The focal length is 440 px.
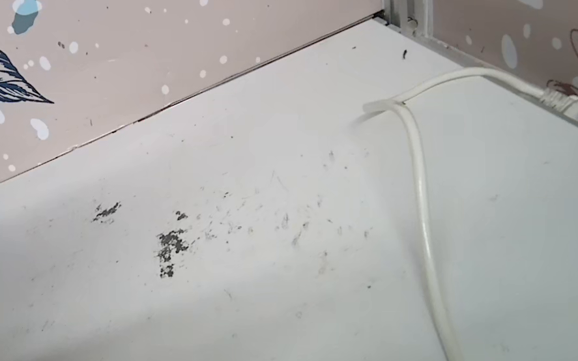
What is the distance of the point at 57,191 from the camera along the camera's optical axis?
42.0 cm

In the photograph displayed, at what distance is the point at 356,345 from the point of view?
0.251 m

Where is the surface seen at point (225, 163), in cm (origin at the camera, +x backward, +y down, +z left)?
(-39.8, -1.5, 6.0)

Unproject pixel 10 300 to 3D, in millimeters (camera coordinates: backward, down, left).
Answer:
(-312, 92, 227)

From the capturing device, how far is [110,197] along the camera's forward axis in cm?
39.3

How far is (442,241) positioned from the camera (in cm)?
29.6

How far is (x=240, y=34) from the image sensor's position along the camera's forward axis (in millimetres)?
541

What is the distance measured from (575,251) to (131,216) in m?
0.295

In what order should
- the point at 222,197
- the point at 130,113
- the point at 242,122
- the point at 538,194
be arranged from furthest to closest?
the point at 130,113, the point at 242,122, the point at 222,197, the point at 538,194

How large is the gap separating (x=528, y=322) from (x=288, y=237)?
0.135m

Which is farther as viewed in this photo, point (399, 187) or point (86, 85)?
point (86, 85)

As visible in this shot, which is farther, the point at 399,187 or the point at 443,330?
the point at 399,187

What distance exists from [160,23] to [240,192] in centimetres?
25.0

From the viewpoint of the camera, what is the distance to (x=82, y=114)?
1.664 feet

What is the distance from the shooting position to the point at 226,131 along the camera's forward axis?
43.8 centimetres

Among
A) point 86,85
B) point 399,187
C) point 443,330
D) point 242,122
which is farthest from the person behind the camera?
point 86,85

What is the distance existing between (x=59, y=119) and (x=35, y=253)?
0.678 feet

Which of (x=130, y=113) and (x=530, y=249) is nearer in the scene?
(x=530, y=249)

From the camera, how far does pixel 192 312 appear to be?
0.923ft

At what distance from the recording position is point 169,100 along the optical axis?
0.545 m

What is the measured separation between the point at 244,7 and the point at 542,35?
0.281 meters

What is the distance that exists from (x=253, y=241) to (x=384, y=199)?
0.092 m

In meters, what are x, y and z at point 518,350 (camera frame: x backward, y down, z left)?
(-0.241, 0.076, -0.103)
